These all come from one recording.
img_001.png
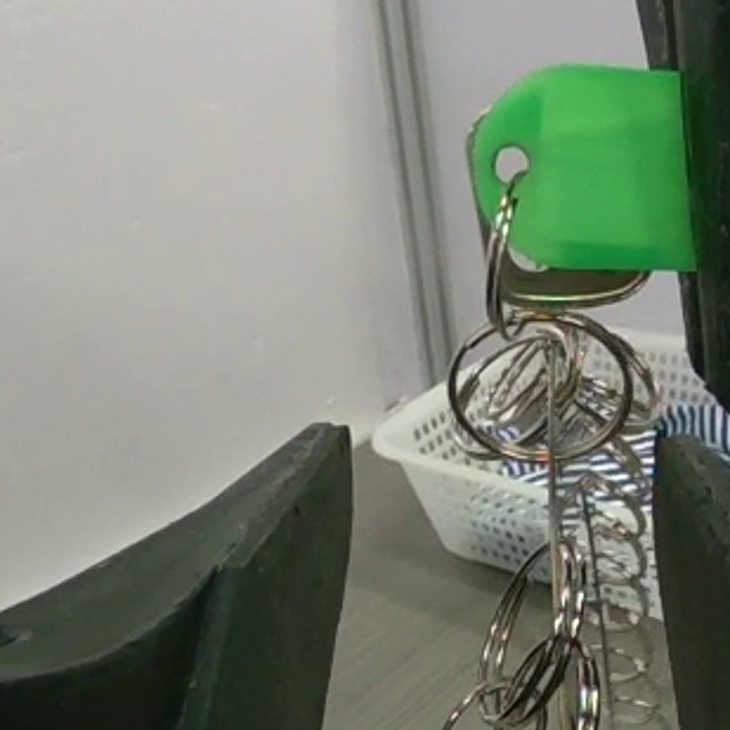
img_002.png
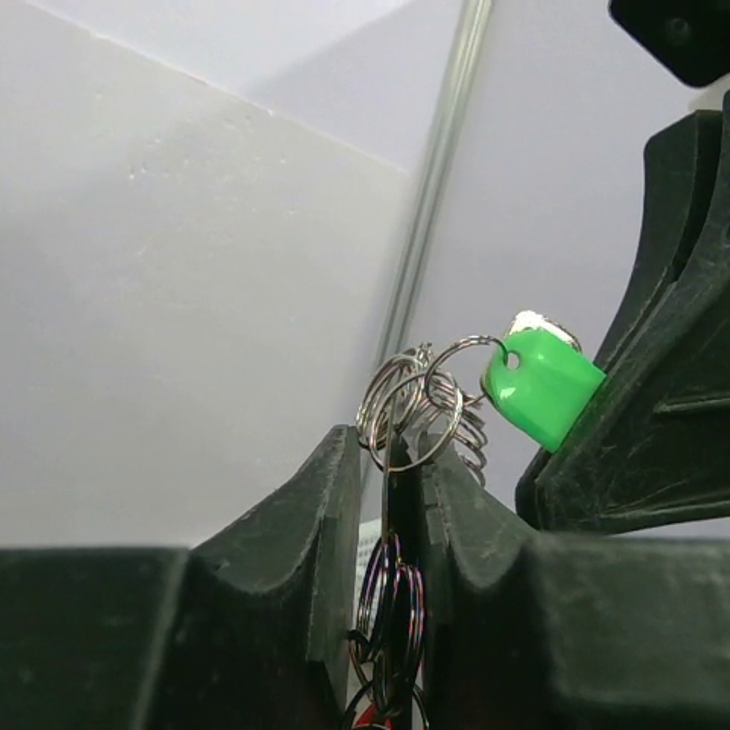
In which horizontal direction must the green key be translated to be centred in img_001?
left
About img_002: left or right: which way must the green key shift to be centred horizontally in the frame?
left
